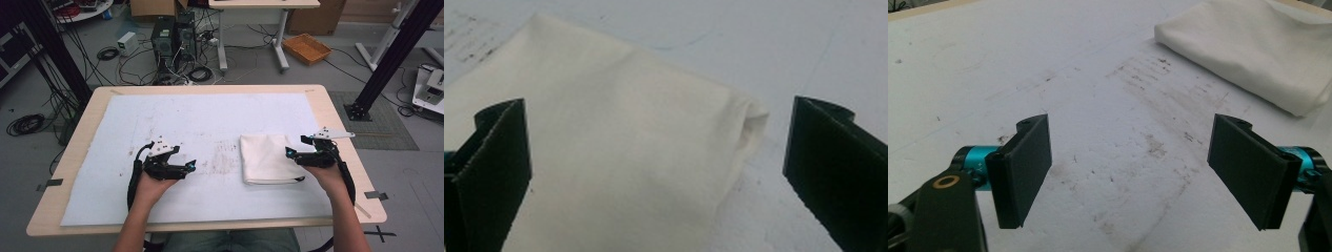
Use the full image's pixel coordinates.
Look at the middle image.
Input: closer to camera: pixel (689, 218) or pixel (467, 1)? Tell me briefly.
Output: Pixel (689, 218) is nearer.
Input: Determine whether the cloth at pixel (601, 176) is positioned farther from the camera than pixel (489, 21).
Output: No.
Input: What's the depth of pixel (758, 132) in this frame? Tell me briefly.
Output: Estimated at 20.5 cm.
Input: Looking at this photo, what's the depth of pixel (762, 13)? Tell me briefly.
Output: Its depth is about 27.6 cm.
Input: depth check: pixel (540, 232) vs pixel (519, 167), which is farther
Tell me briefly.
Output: It would be pixel (540, 232).
